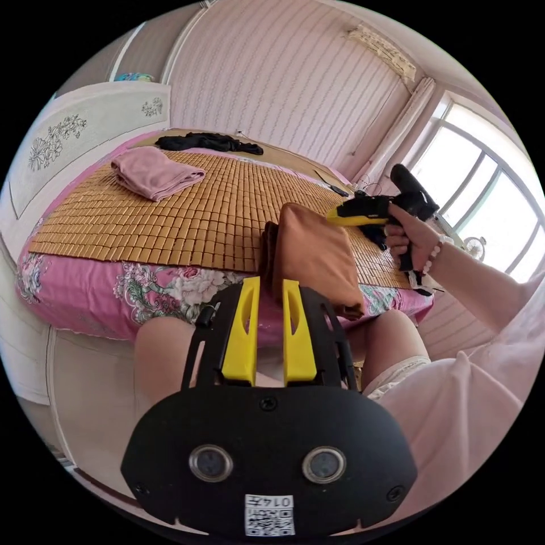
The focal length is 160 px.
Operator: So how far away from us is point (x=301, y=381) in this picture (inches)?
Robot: 2.4 inches.
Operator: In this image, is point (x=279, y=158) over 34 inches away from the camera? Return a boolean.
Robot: True
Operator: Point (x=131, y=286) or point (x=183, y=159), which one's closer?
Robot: Point (x=131, y=286).
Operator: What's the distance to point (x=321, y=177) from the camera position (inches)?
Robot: 48.5 inches.
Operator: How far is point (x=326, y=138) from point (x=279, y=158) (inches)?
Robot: 42.3 inches.
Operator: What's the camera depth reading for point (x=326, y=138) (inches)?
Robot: 61.2 inches.
